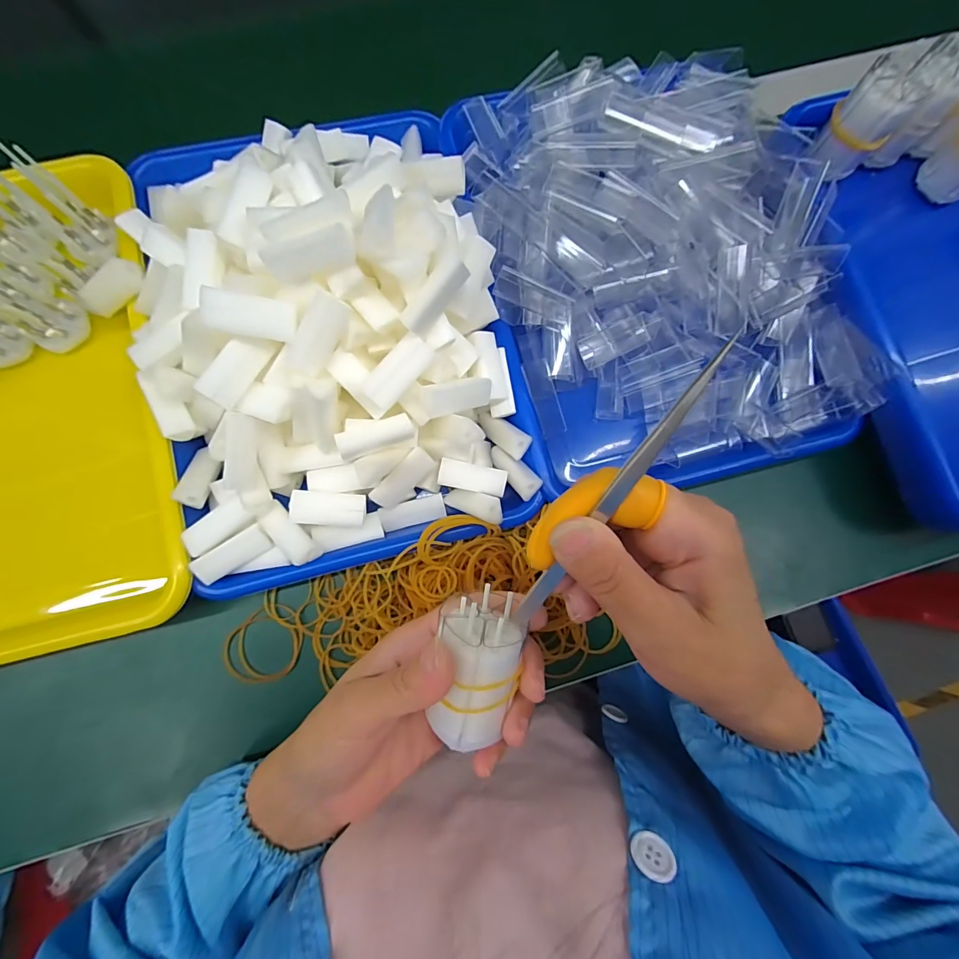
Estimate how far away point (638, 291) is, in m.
0.27
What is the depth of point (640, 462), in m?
0.15
